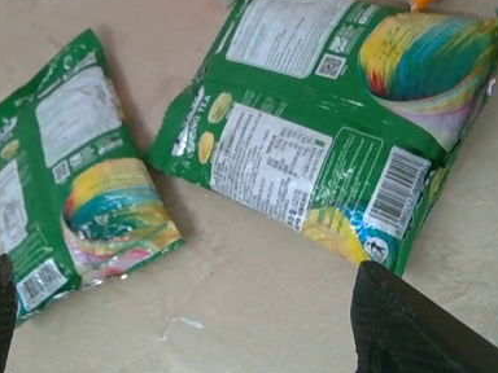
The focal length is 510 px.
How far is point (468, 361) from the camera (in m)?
0.062
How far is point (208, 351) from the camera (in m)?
0.264
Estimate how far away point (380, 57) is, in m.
0.238
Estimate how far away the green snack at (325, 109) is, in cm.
25.6
